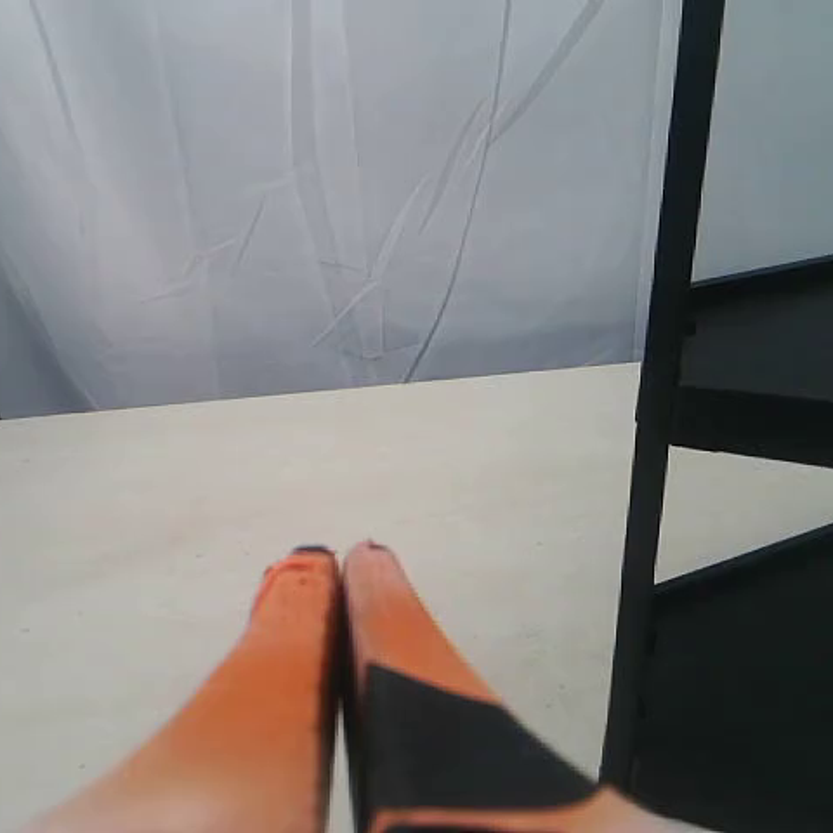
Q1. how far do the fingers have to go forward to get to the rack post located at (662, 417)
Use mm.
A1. about 142 millimeters

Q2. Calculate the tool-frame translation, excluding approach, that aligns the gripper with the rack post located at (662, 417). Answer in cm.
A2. 10 centimeters to the right; 3 centimeters down

